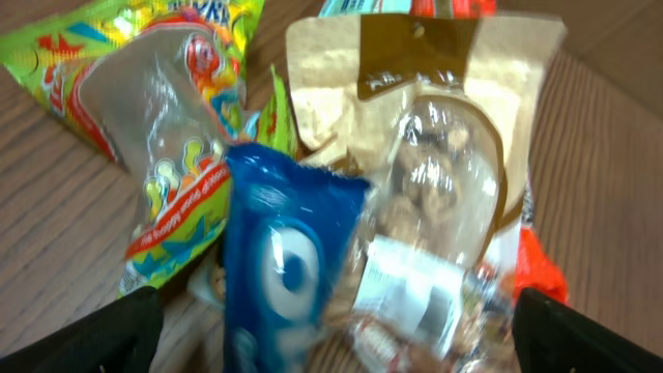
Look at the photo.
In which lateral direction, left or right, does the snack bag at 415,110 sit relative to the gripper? right
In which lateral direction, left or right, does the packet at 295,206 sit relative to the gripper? left
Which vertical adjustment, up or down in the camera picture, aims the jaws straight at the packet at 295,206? up
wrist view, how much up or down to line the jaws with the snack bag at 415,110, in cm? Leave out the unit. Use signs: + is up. +3
